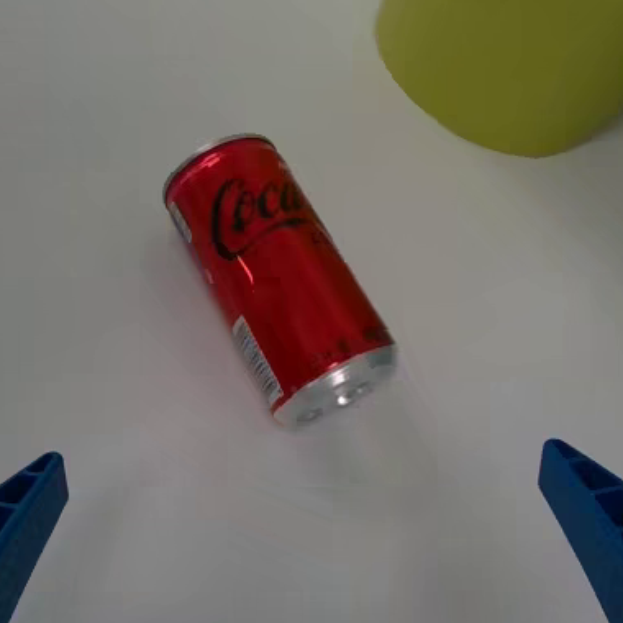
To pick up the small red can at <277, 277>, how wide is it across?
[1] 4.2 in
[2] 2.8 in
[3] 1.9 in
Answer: [3] 1.9 in
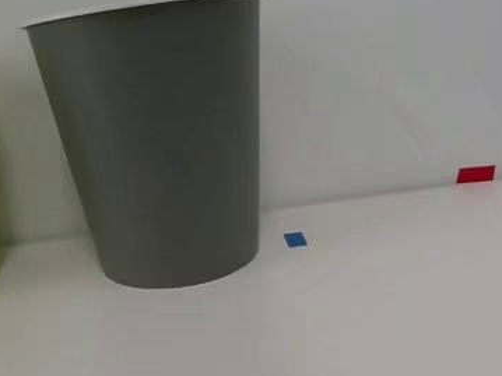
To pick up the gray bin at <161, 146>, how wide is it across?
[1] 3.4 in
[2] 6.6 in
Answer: [2] 6.6 in
